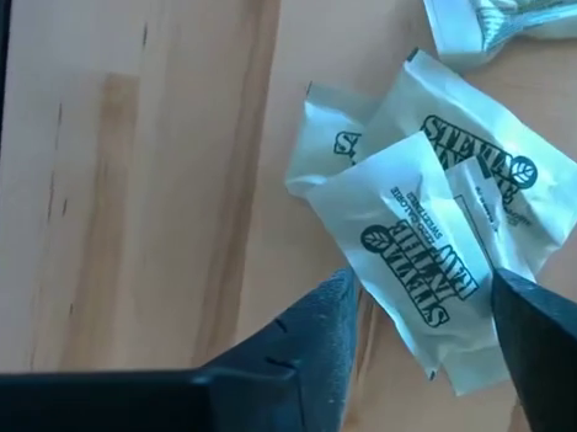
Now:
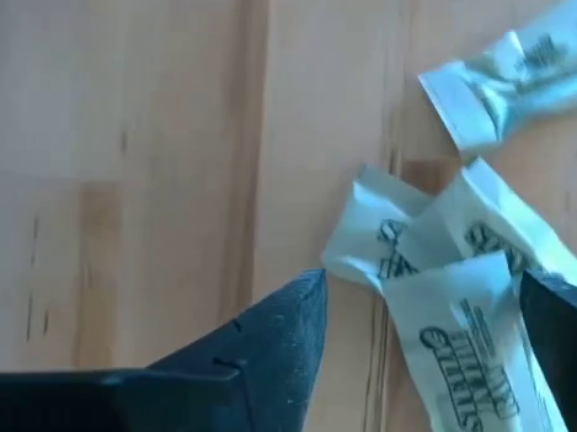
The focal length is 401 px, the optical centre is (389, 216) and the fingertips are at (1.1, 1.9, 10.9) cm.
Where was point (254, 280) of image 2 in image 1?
[254, 198]
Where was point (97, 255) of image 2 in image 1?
[113, 147]
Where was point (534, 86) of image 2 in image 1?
[537, 5]
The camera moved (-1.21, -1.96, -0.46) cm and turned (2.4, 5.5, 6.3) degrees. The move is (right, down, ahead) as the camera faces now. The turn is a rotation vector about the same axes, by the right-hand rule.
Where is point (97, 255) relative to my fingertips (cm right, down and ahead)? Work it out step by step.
Same point in image 1: (113, 147)
Lens distortion: small
With the camera's turn undone = (113, 147) rotated by (-2.4, -5.5, -6.3) degrees = (48, 195)
Disparity in y = 195 - 255 = -60 px
Pixels from centre = 195 - 216 = -21 px
Depth = (focal length · move down - pixels from centre · move ahead) / disparity = (401 · (-1.96) - (-21) · (-0.46)) / (-60) = (-785.96 - 9.66) / (-60) = -795.62 / (-60) = 13.3 cm
Right of the camera = (x - centre x) · depth / focal length = (97 - 389) · 13.3 / 401 = -9.7 cm
Down from the camera = (y - centre y) · depth / focal length = (255 - 216) · 13.3 / 401 = 1.3 cm
Offset = (right, down, depth) - fingertips = (-9.7, 1.3, 13.3) - (1.1, 1.9, 10.9) = (-10.8, -0.6, 2.4) cm
Would the fingertips close on that exact spot? no
